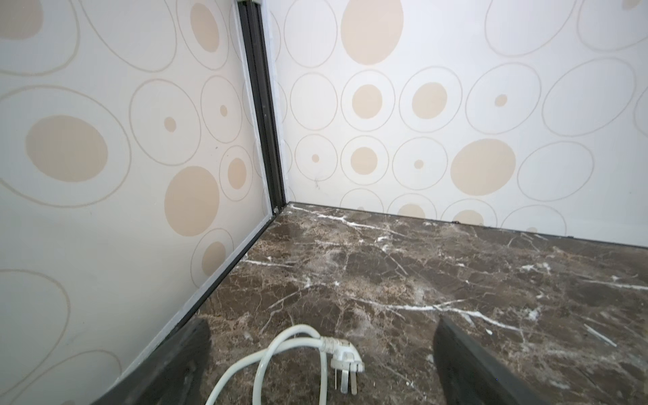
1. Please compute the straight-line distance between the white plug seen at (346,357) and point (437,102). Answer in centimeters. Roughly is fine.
Best guess: 41 cm.
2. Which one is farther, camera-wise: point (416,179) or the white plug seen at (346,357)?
Looks like point (416,179).
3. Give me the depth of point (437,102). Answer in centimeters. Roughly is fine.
Maybe 41 cm.
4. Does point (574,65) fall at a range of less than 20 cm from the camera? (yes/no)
no
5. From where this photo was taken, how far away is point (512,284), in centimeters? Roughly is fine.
32 cm.
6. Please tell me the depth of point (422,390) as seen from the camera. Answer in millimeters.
Depth: 220 mm.
